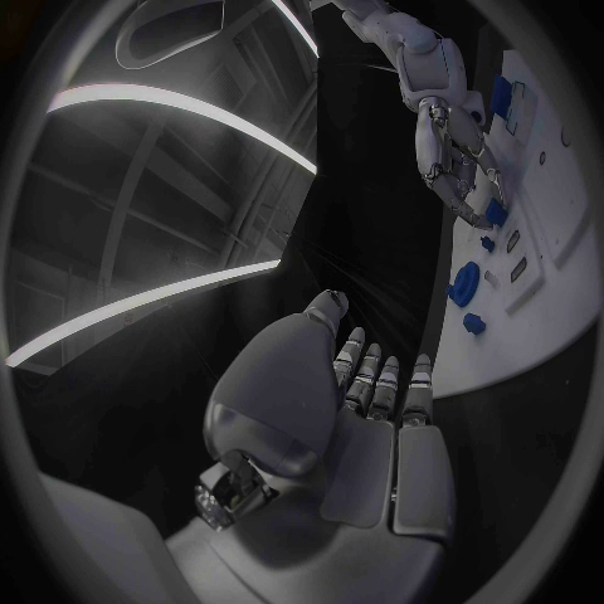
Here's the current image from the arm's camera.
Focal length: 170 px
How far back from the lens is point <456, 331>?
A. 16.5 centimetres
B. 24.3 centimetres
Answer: A
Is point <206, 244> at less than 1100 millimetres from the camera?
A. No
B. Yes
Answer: A
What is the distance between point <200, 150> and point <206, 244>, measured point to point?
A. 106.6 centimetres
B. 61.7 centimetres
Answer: A
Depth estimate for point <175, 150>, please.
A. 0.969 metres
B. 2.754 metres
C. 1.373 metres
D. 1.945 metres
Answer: C
